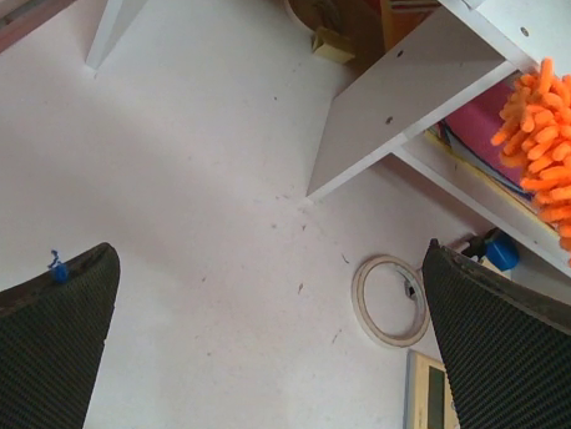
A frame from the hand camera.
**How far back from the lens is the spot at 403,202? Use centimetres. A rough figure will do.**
59 centimetres

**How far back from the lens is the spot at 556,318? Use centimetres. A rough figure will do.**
9 centimetres

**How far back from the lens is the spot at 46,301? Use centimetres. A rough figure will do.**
10 centimetres

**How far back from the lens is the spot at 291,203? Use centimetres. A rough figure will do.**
49 centimetres

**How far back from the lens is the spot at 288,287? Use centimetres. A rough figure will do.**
45 centimetres

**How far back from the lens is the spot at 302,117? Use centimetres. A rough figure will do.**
55 centimetres

